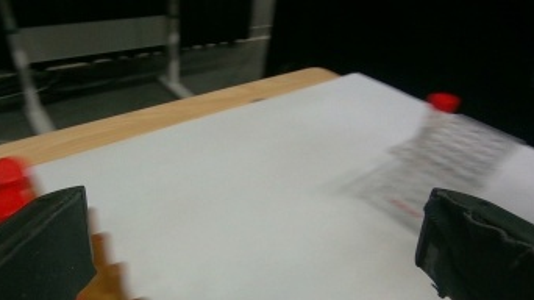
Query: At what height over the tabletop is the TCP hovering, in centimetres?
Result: 17.3 cm
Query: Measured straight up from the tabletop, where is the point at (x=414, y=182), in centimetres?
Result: 4.6 cm
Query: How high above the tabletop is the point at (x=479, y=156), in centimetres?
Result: 6.9 cm
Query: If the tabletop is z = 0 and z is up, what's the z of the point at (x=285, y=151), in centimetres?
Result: 0.0 cm
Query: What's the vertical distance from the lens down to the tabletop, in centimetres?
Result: 25.1 cm
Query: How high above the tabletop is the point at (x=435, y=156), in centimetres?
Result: 7.0 cm
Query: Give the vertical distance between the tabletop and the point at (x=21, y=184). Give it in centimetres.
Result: 12.9 cm
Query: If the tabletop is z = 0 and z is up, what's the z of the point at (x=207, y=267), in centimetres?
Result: 0.0 cm
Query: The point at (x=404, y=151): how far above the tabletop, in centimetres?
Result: 6.9 cm
